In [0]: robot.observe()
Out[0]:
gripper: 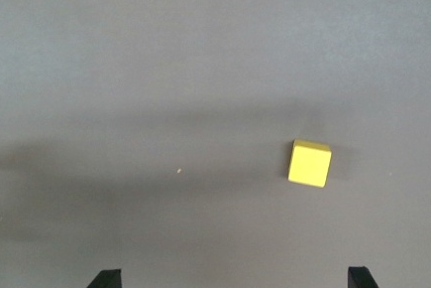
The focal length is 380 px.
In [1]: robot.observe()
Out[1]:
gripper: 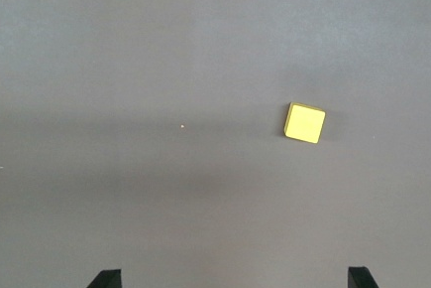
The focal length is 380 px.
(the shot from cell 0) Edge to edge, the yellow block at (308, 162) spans 5.2 centimeters.
